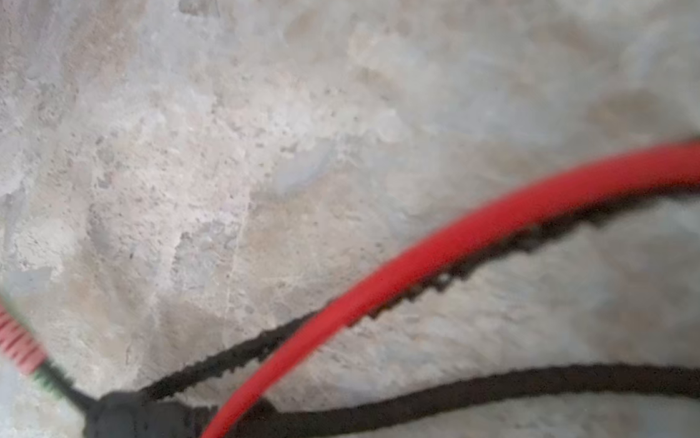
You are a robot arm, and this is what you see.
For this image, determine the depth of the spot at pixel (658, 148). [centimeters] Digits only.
8.7

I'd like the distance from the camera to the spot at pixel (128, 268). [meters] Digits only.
0.108

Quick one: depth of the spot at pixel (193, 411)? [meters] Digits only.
0.079

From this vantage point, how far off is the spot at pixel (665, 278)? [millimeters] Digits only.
83

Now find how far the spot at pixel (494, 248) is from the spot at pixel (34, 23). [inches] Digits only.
6.1

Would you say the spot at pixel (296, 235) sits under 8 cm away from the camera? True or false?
False

